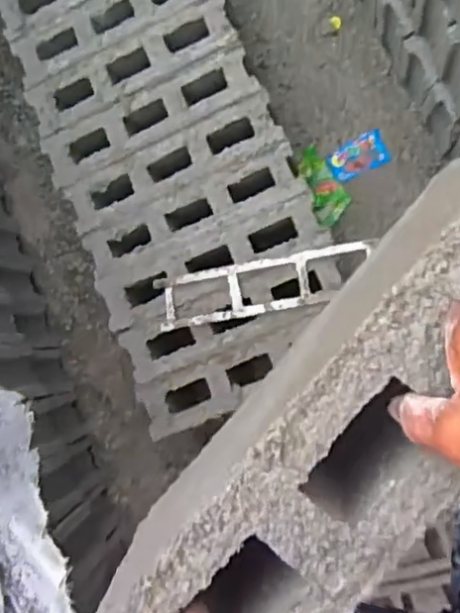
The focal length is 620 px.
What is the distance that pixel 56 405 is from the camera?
1.212 metres

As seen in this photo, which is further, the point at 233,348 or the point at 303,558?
the point at 233,348

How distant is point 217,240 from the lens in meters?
1.055

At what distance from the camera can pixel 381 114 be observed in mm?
1271

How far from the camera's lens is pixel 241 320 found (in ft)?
3.457

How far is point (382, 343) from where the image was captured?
0.329m

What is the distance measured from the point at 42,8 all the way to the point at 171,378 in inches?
29.14

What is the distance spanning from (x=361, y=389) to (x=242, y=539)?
0.339 ft

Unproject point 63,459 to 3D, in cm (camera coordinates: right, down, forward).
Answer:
(-27.4, 25.2, 104.6)

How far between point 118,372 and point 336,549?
3.535 ft

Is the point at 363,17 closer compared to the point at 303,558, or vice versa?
the point at 303,558

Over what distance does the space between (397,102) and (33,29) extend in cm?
73.5

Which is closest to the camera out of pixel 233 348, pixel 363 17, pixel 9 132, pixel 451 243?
pixel 451 243

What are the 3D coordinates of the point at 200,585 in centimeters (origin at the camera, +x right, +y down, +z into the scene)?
(-1.6, 15.1, 34.8)

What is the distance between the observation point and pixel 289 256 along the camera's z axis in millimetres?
1036

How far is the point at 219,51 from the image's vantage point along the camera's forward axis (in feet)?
3.484

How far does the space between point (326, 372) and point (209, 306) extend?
72.3cm

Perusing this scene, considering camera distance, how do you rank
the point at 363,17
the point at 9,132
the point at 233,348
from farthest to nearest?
the point at 9,132 → the point at 363,17 → the point at 233,348

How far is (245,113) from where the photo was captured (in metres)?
1.057

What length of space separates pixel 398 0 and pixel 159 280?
0.639 m

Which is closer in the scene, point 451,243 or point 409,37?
point 451,243

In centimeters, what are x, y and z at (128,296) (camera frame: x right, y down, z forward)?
(-17.7, -1.8, 108.8)

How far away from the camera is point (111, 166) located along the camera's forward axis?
1119 millimetres
